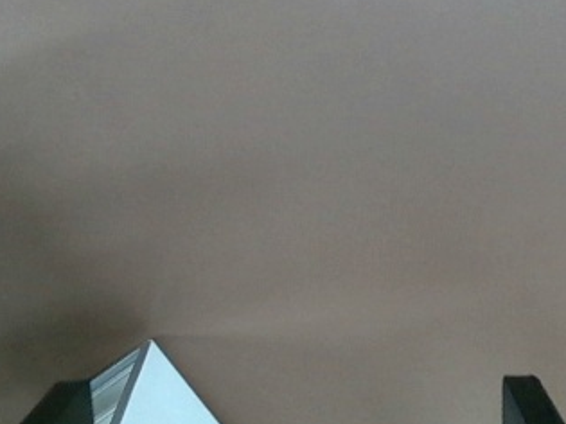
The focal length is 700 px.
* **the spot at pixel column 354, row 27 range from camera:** 562 mm.
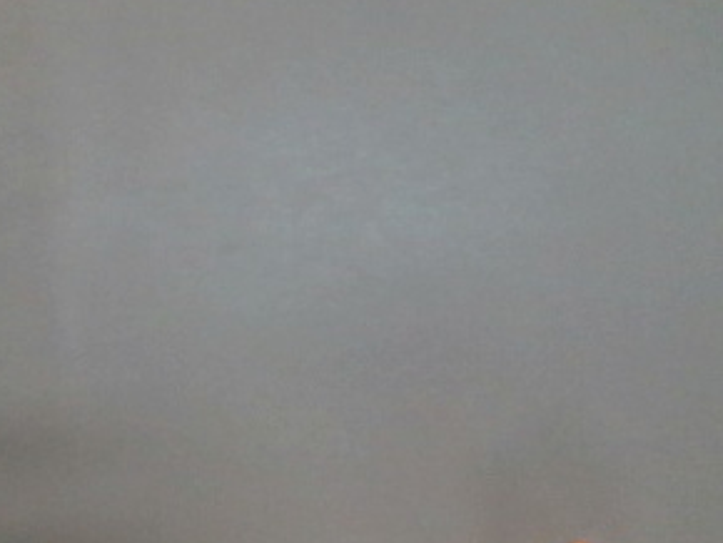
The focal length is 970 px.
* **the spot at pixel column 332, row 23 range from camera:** 609 mm.
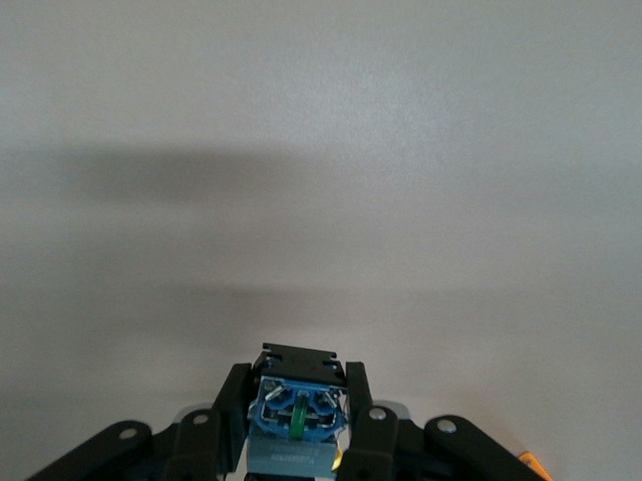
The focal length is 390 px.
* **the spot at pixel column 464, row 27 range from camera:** 222 mm.
